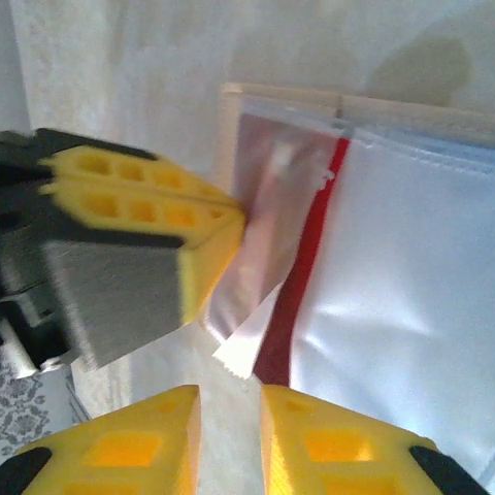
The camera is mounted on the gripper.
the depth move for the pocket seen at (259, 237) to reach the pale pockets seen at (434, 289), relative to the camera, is closer
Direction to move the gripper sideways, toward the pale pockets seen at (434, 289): right.
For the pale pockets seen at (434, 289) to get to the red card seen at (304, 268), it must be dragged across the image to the left.
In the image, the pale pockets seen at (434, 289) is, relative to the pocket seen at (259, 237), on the right.
